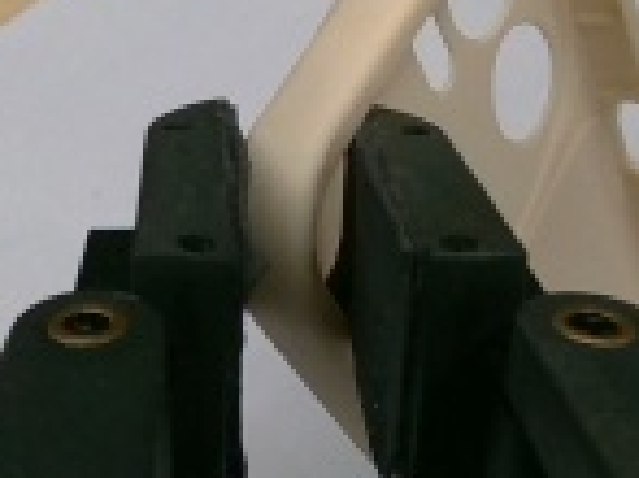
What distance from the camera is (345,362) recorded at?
106mm

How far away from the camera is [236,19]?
15.14 inches

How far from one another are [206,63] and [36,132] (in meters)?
0.072

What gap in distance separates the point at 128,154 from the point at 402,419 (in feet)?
0.907

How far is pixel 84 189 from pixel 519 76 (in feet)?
0.542

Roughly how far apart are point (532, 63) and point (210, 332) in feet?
0.976

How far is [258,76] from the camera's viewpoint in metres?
0.365

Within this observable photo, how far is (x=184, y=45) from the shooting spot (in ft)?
1.241

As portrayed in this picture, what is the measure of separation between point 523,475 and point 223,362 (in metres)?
0.027

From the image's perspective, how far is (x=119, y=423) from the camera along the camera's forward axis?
0.065 meters

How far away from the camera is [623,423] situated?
66mm

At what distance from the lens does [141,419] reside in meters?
0.065

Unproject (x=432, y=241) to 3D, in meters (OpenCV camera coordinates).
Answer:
(0.009, 0.000, 0.082)

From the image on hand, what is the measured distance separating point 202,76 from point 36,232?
0.091 m

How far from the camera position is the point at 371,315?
0.312ft

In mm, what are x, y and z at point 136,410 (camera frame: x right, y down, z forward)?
(-13, 12, 66)

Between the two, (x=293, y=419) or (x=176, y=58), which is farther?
(x=176, y=58)

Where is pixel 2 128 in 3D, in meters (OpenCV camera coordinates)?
(-0.125, -0.044, 0.361)

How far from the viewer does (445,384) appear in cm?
8.5
